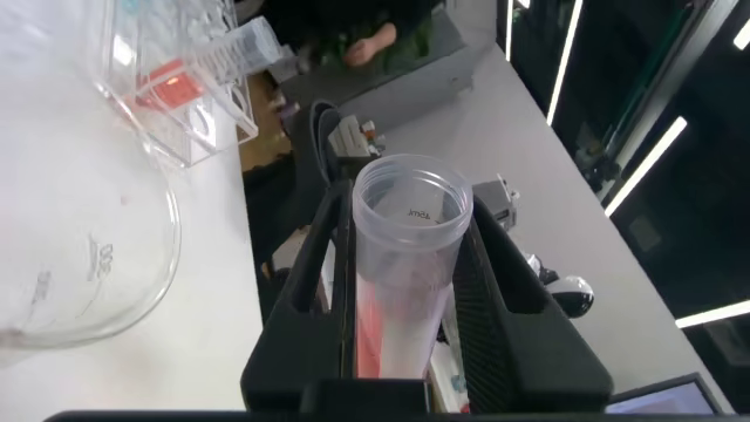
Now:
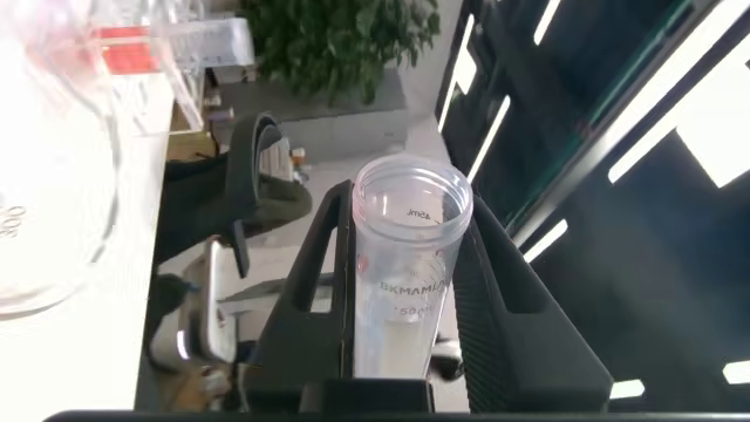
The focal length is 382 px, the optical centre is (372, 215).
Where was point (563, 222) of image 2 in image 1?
[679, 118]
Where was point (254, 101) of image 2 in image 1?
[315, 89]
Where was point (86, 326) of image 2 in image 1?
[211, 329]
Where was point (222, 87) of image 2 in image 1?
[281, 85]
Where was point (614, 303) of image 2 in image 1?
out of view
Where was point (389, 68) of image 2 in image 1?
[437, 12]
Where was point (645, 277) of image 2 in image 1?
out of view
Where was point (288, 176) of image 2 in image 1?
[365, 152]
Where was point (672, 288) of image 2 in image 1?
out of view
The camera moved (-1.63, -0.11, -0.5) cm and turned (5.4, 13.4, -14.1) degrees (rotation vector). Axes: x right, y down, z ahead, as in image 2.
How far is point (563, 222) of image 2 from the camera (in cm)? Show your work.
Match in image 1: (679, 118)
Lens distortion: small
With the camera's turn undone = (679, 118) rotated by (-5.4, -13.4, 14.1) degrees = (559, 222)
Shift in x = 559 - 563 = -4 px, too small to triangulate
Depth by eye ≈ 402.6 cm
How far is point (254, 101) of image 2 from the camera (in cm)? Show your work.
Match in image 1: (315, 89)
Lens distortion: small
With the camera's turn undone = (315, 89) rotated by (-5.4, -13.4, 14.1) degrees = (252, 101)
Shift in x = 252 - 254 = -2 px, too small to triangulate
Depth by eye ≈ 324.5 cm
